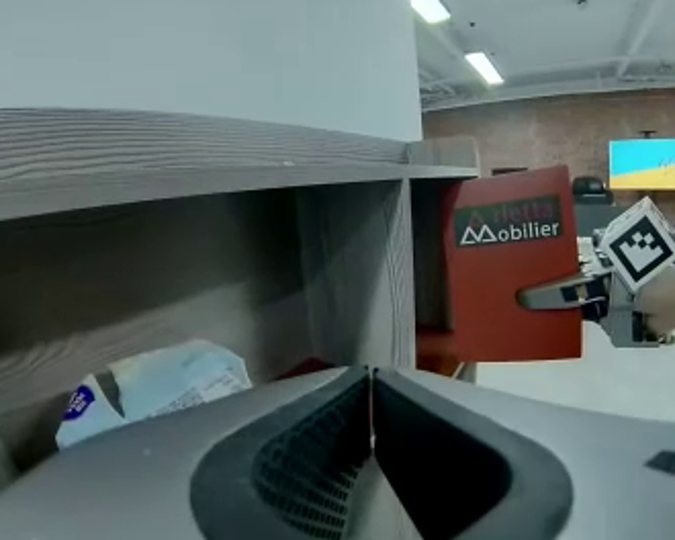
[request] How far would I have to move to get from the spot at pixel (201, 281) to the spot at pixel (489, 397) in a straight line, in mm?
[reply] Approximately 242 mm.
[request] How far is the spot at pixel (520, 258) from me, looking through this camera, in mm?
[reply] Approximately 361 mm.
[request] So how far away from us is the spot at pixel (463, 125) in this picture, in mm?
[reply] Approximately 4243 mm.
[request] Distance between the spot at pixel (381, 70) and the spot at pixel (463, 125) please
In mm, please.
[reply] Approximately 4675 mm.
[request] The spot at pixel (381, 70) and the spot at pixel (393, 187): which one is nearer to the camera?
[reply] The spot at pixel (393, 187).
